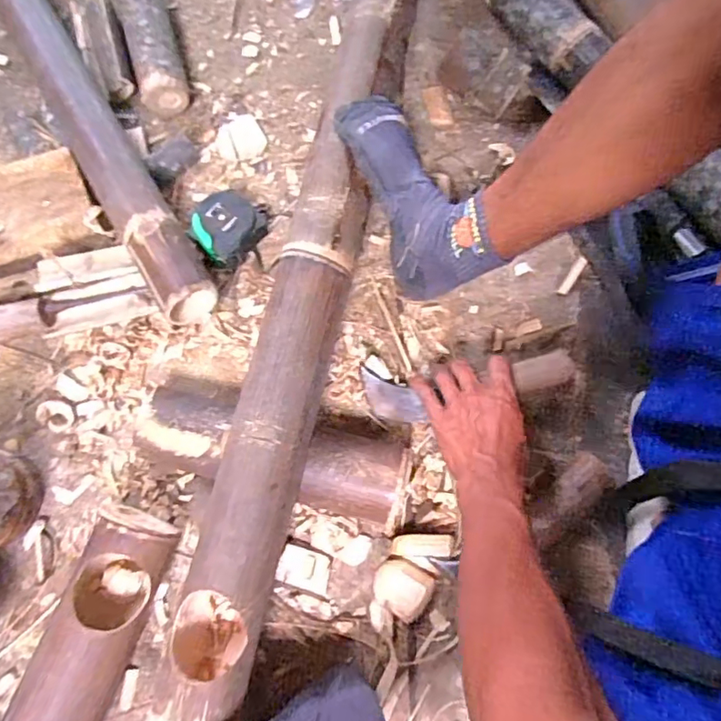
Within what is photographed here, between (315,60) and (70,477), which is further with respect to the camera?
(315,60)

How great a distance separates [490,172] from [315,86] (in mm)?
256

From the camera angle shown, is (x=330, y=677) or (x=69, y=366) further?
(x=69, y=366)

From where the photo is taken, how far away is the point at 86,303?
2.038ft

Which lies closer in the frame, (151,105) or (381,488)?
(381,488)

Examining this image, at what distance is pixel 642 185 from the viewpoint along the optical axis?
0.423 m

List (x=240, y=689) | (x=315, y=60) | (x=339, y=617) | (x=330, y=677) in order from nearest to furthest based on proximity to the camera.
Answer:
(x=240, y=689), (x=330, y=677), (x=339, y=617), (x=315, y=60)

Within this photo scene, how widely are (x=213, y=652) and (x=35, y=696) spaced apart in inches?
5.82

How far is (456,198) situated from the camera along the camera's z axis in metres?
0.688

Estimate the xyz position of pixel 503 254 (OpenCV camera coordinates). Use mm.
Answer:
(134, -101, 531)

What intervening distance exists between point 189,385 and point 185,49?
1.513ft

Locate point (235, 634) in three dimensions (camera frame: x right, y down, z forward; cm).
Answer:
(-11.8, 25.7, 53.5)

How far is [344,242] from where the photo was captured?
54.9 centimetres

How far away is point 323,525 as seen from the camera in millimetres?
594

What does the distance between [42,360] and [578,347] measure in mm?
611

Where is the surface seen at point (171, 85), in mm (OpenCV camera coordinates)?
(-231, -336, 658)

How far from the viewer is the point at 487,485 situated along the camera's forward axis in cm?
47.9

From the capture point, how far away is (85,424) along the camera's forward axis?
60.5 centimetres

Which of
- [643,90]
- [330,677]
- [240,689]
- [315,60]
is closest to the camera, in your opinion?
[643,90]

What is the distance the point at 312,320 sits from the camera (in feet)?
1.769

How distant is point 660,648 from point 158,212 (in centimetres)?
57.8

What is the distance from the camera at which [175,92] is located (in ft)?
2.182

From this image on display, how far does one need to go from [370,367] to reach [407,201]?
189mm
